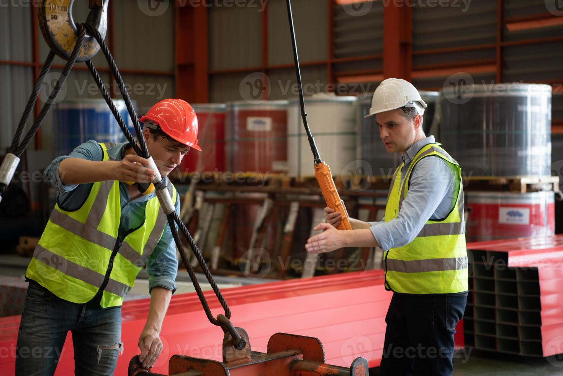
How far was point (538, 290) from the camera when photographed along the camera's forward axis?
16.6 ft

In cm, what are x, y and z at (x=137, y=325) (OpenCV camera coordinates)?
(-79, 76, 343)

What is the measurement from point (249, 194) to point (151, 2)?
23.6 feet

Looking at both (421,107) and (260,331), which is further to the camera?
(260,331)

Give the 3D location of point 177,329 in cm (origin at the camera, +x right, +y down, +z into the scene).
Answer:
(-60, 82, 362)

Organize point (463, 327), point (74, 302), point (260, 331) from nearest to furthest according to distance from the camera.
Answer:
point (74, 302) < point (260, 331) < point (463, 327)

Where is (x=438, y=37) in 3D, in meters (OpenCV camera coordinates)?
(2.79, -2.67, 11.07)

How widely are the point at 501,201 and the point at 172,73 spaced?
9.38 meters

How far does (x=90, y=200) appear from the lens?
6.97 ft

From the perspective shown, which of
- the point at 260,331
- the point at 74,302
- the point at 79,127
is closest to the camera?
the point at 74,302

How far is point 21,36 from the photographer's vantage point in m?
12.5

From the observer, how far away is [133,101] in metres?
12.4

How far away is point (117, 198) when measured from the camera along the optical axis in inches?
85.6

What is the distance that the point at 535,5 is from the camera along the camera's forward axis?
993 centimetres

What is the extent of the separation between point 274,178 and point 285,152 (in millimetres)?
384

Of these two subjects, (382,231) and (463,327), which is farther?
(463,327)

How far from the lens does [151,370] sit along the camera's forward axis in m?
3.49

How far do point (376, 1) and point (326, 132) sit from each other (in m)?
4.91

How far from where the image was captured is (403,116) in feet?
8.45

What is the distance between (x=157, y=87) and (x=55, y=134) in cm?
574

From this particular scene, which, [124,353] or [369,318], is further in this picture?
[369,318]

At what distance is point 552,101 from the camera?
376 inches

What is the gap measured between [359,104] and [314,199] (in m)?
1.41
